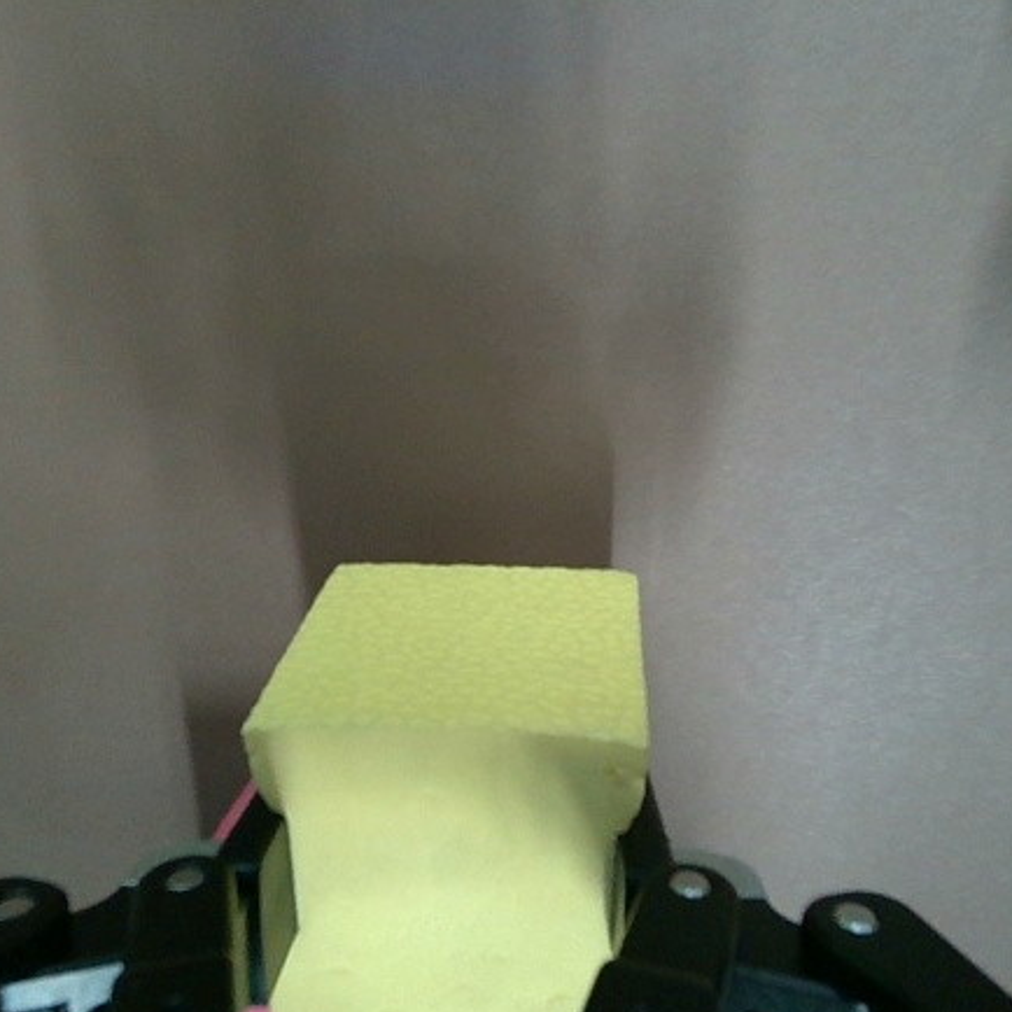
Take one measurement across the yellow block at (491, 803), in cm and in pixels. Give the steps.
Physical size ≈ 5.4 cm
Opposite edges: (271, 803), (637, 803)
Size in pixels = 637 - 271 = 366 px
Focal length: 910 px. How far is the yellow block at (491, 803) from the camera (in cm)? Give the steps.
Distance = focal length × physical size / size in pixels = 910 × 5.4 / 366 = 13.4 cm
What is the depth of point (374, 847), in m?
0.135
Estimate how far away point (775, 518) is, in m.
0.189
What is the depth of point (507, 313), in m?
0.185
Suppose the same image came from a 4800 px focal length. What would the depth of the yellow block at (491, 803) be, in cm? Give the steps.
Distance = focal length × physical size / size in pixels = 4800 × 5.4 / 366 = 70.8 cm
